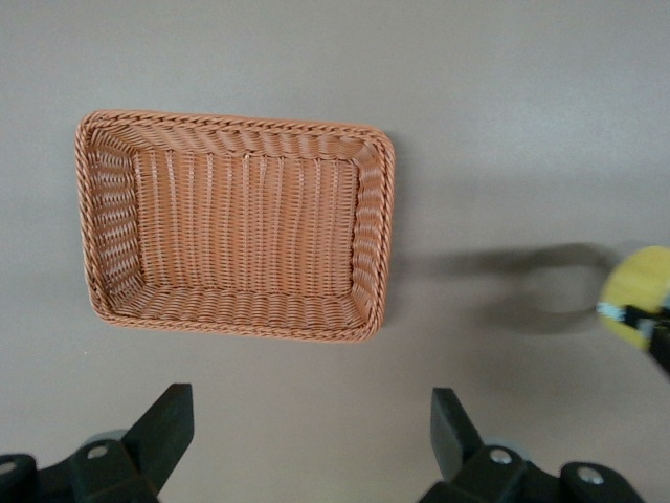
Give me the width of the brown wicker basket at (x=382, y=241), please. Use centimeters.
24.5 cm.
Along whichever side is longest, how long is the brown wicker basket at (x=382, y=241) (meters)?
0.346 m.
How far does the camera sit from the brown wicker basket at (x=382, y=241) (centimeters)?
45.3 cm.
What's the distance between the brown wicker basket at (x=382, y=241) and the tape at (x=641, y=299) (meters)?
0.243 m.
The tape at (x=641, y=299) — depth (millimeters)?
347 mm.
